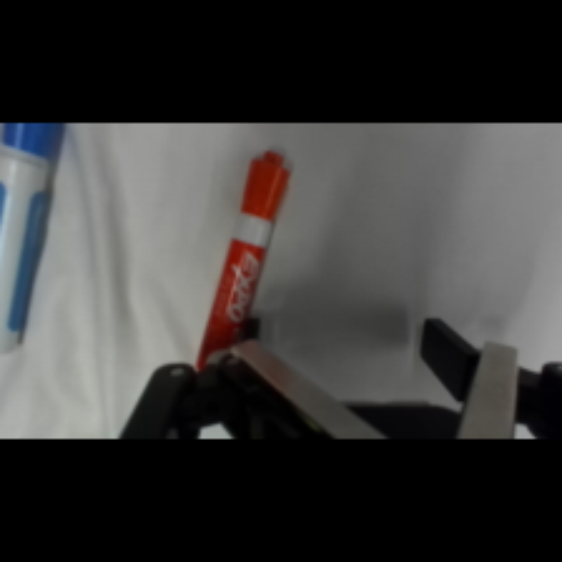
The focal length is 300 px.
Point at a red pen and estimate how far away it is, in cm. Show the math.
Pixel: (267, 179)
Endpoints: (228, 259), (259, 268)
Span in pixels = √((259 - 228)² + (268 - 259)²) = 32 px
True span ≈ 1.4 cm
Depth = focal length × true span / span in pixels = 300 × 1.4 / 32 = 13.1 cm
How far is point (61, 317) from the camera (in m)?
0.142
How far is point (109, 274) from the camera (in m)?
0.140
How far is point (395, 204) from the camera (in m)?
0.140
